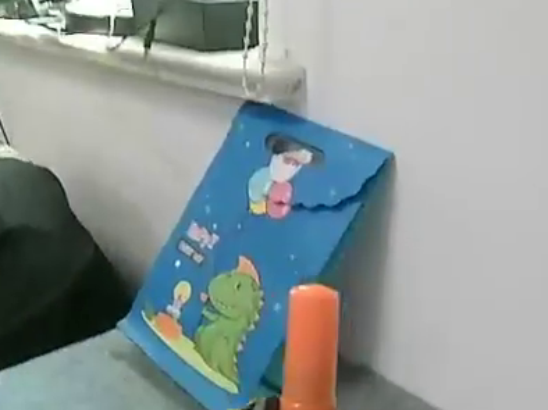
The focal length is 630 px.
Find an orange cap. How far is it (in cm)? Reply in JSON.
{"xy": [315, 373], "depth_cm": 12.0}
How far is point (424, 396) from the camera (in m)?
0.57
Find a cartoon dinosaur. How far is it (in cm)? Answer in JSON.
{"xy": [231, 314], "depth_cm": 56.0}
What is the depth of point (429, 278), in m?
0.53
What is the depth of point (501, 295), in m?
0.49
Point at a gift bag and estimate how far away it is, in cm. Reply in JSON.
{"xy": [287, 185], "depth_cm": 56.0}
